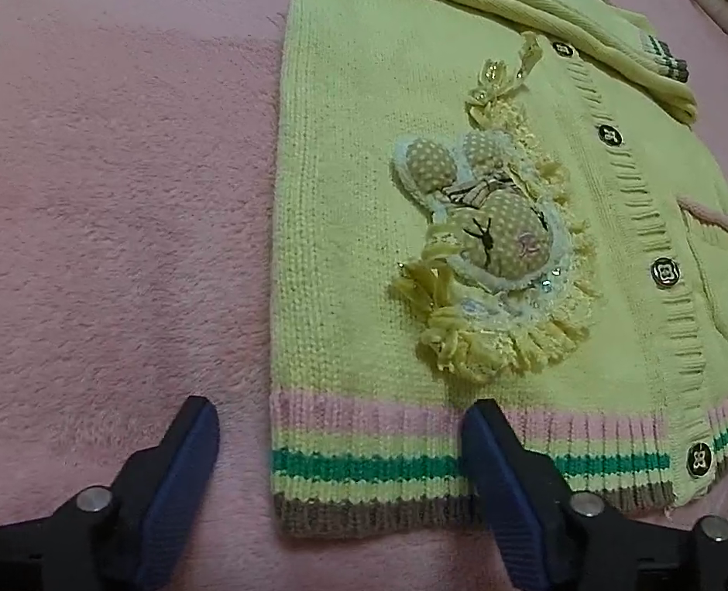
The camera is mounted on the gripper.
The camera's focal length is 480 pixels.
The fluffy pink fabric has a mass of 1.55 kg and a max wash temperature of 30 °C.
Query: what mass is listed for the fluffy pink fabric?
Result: The fluffy pink fabric's mass is listed as 1.55 kg.
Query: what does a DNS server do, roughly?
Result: Translates domain names to IP addresses
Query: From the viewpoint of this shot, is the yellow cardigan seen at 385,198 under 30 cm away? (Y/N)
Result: Y
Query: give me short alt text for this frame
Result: Yellow cardigan on fluffy pink fabric
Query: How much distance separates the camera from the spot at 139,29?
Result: 13.3 cm
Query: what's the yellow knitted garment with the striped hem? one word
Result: Cardigan
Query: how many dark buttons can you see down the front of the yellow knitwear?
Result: Four buttons
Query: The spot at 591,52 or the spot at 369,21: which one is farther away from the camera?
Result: the spot at 591,52
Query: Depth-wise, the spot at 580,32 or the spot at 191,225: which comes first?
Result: the spot at 191,225
